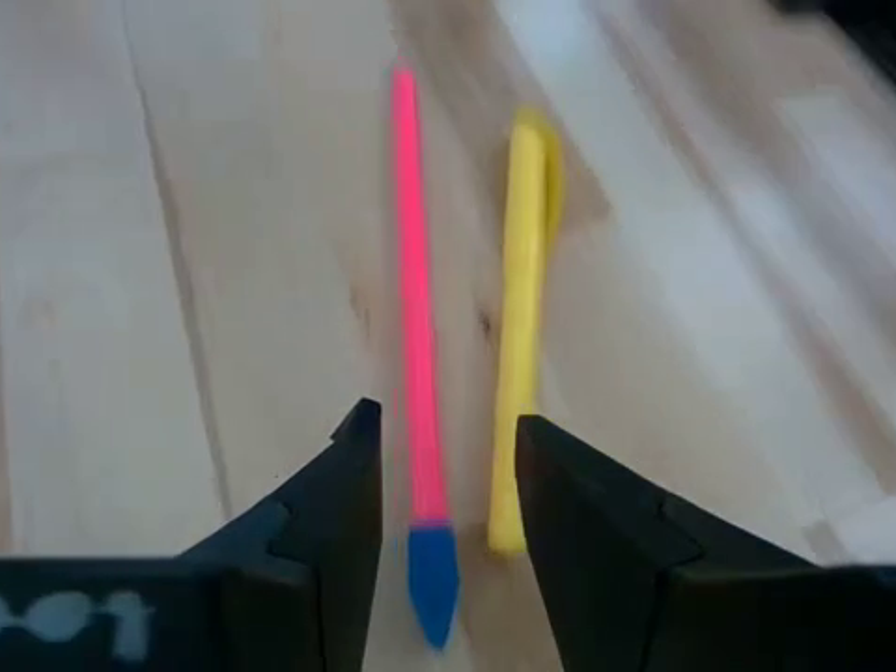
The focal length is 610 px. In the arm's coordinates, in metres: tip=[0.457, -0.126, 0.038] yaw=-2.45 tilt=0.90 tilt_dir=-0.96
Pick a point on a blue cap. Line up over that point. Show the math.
Blue cap: at (430, 579)
Going straight down, the gripper lands at: (429, 506)
Offset right in the picture: about 0.000 m
Offset up in the picture: about -0.017 m
Picture right, in the arm's axes = (cos(yaw), sin(yaw)) = (cos(-2.45), sin(-2.45)) = (-0.770, -0.638)
Picture up, in the arm's axes = (-sin(yaw), cos(yaw)) = (0.638, -0.770)
Move = offset right * picture right + offset up * picture up = 0.000 * (-0.770, -0.638) + (-0.017) * (0.638, -0.770) = (-0.011, 0.013) m
Target = tip + move = (0.457, -0.126) + (-0.011, 0.013) = (0.446, -0.113) m
Length of the move = sqrt((-0.011)^2 + 0.013^2) = 0.017 m
Lined up to begin with (within 0.02 m)? 0.017 < 0.02, so yes
